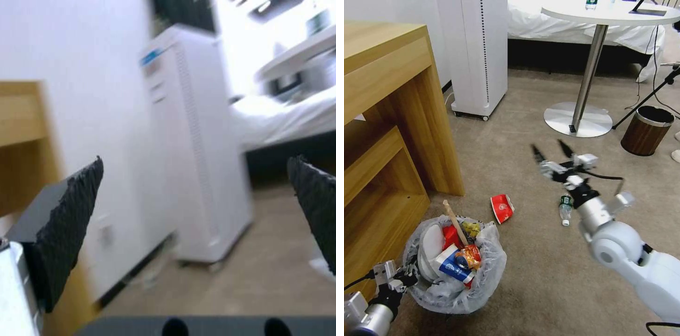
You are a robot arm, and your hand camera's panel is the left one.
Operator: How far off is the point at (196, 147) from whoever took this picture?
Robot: 125.9 centimeters
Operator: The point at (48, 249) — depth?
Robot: 7.7 centimeters
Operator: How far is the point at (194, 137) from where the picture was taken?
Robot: 125.3 centimeters
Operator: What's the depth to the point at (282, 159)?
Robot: 240.4 centimeters
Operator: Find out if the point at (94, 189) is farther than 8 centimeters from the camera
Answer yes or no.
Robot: Yes
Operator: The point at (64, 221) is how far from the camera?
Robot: 8.8 centimeters
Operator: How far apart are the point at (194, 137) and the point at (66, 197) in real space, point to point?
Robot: 118.5 centimeters
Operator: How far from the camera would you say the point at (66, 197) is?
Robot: 9.1 centimeters
